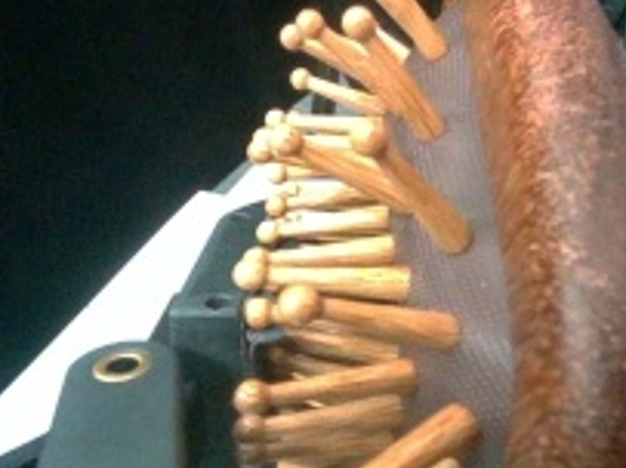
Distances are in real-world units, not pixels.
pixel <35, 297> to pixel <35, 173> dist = 21.9 cm
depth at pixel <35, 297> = 120.0 cm
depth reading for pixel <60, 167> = 117.5 cm
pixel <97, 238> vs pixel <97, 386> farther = pixel <97, 238>
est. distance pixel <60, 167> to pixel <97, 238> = 15.1 cm
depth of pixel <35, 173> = 114.9 cm
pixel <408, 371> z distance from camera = 8.5 cm
